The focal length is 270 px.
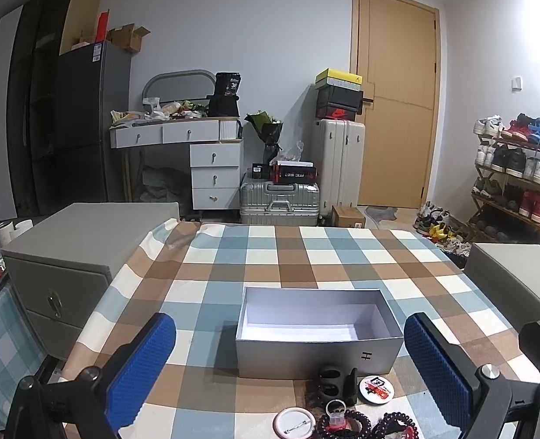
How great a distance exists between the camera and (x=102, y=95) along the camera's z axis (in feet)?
4.95

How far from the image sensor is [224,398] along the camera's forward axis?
236mm

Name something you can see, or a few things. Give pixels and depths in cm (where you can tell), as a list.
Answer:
- checked-cloth bench [376, 264]: 51.8 cm
- open box [318, 336]
- table [289, 256]: 54.7 cm

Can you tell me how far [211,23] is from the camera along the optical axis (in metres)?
1.76

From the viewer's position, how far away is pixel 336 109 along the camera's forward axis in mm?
1708

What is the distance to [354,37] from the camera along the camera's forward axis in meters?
1.83

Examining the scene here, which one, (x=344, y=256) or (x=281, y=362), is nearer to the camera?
(x=281, y=362)

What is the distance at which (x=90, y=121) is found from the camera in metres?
1.54

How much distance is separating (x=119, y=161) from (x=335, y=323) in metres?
2.07

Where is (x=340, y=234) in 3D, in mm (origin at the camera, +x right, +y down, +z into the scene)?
(177, 37, 658)

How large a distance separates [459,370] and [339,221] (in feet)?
5.14

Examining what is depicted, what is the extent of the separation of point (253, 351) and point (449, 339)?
0.29 meters

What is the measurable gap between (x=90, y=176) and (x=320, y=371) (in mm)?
2076

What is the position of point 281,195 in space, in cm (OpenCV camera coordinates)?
(6.7, -14.0, 157.4)

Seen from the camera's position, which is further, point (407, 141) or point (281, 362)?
point (407, 141)

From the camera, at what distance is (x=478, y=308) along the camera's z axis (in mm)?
357

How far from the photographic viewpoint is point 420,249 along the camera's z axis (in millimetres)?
590

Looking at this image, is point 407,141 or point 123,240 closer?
point 123,240
